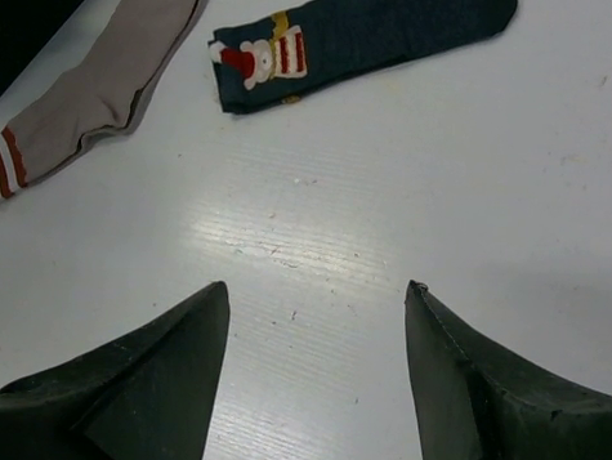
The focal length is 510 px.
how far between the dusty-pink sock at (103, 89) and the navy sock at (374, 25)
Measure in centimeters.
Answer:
24.6cm.
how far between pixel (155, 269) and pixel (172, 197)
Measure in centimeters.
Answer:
6.1cm.
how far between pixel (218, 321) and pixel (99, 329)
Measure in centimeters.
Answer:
31.4cm.
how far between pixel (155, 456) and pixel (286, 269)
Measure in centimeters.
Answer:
28.9cm.
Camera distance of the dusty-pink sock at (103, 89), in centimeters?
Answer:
46.2cm.
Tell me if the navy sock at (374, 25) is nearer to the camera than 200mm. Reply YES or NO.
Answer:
NO.
